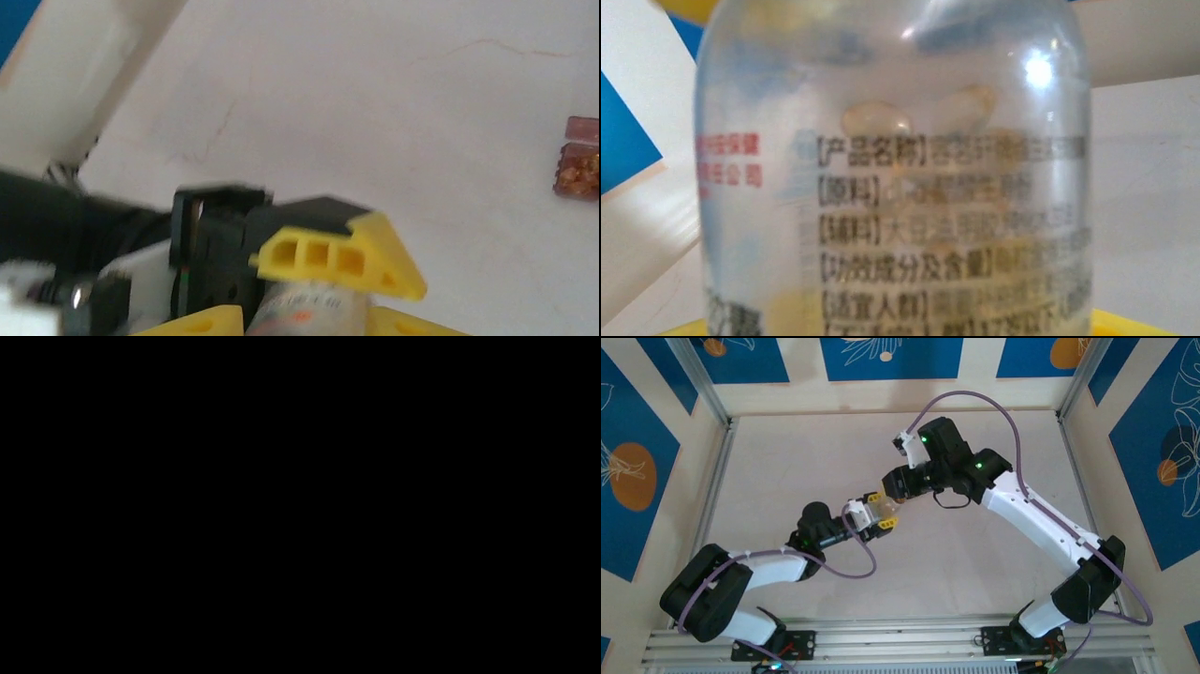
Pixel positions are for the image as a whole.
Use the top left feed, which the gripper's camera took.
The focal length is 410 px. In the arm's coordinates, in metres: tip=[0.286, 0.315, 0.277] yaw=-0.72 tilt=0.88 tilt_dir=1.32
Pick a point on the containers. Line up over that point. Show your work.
Containers: at (595, 173)
Spot straight below the gripper: (358, 320)
Offset right in the picture ≈ 0.094 m
Offset up in the picture ≈ 0.089 m
Picture right, in the arm's axes = (cos(yaw), sin(yaw)) = (cos(-0.72), sin(-0.72)) = (0.752, -0.659)
Picture up, in the arm's axes = (-sin(yaw), cos(yaw)) = (0.659, 0.752)
Move = offset right * picture right + offset up * picture up = 0.094 * (0.752, -0.659) + 0.089 * (0.659, 0.752) = (0.129, 0.005) m
New position = tip + move = (0.286, 0.315) + (0.129, 0.005) = (0.415, 0.320) m
Distance to move = sqrt(0.129^2 + 0.005^2) = 0.129 m
Lined up already (within 0.02 m)? 0.129 >= 0.02, so no
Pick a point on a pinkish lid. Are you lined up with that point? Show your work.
Pinkish lid: at (593, 128)
Spot straight below the gripper: (358, 320)
Offset right in the picture ≈ 0.095 m
Offset up in the picture ≈ 0.112 m
Picture right, in the arm's axes = (cos(yaw), sin(yaw)) = (cos(-0.72), sin(-0.72)) = (0.752, -0.659)
Picture up, in the arm's axes = (-sin(yaw), cos(yaw)) = (0.659, 0.752)
Move = offset right * picture right + offset up * picture up = 0.095 * (0.752, -0.659) + 0.112 * (0.659, 0.752) = (0.145, 0.022) m
New position = tip + move = (0.286, 0.315) + (0.145, 0.022) = (0.431, 0.337) m
Distance to move = sqrt(0.145^2 + 0.022^2) = 0.147 m
Lined up (within 0.02 m)? 0.147 >= 0.02, so no
